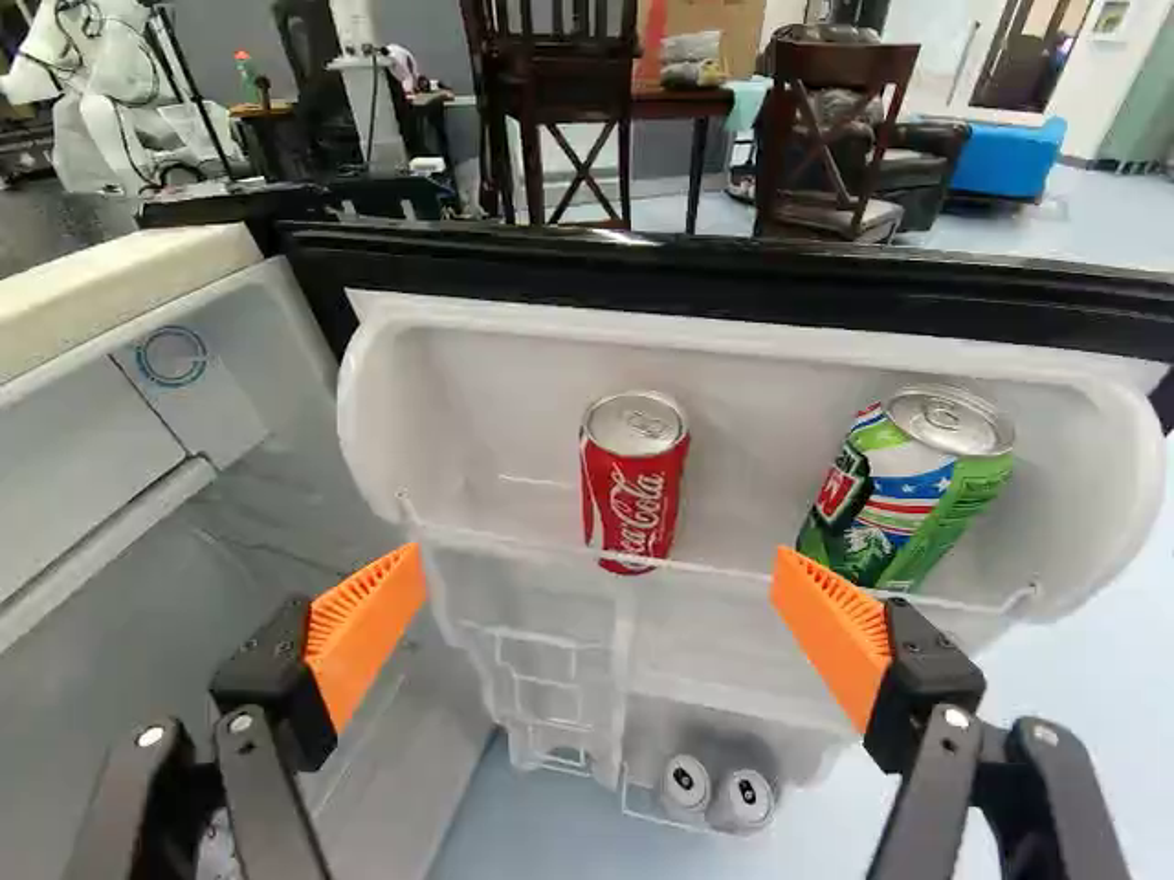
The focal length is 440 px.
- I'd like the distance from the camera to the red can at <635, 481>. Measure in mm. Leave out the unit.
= 213
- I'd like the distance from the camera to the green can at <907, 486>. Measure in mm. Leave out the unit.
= 190
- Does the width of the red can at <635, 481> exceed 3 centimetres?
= Yes.
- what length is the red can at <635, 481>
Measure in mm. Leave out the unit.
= 91
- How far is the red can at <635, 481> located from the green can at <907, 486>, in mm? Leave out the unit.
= 119
